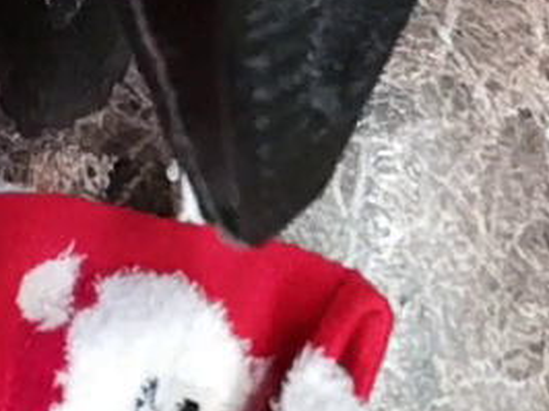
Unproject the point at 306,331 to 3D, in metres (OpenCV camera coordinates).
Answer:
(0.005, 0.018, 0.099)

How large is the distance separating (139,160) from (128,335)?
33mm

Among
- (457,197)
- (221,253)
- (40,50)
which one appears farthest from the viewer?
(457,197)

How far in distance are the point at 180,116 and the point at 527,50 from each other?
10.6 cm

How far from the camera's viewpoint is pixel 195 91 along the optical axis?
0.05m

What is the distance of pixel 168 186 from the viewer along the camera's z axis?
116 mm

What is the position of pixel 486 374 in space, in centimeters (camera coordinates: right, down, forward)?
(3.6, 2.9, 11.6)

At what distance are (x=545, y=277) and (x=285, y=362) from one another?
56 millimetres

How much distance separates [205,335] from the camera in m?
0.10

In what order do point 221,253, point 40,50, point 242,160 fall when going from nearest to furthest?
point 242,160, point 40,50, point 221,253

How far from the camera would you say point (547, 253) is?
0.13m

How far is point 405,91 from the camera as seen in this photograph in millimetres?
130

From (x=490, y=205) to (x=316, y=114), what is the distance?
0.245 ft

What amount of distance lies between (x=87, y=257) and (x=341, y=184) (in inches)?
1.78

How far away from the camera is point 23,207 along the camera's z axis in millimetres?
103

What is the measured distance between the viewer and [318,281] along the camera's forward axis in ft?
0.34

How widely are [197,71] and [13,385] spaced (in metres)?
0.06

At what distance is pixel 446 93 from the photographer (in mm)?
132

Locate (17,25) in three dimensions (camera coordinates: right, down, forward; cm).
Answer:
(-3.0, -2.1, 7.8)

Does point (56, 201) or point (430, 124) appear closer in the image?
point (56, 201)

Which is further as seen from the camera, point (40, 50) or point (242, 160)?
point (40, 50)

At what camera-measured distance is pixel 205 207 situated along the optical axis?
0.232 feet

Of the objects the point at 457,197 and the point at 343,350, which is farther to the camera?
the point at 457,197
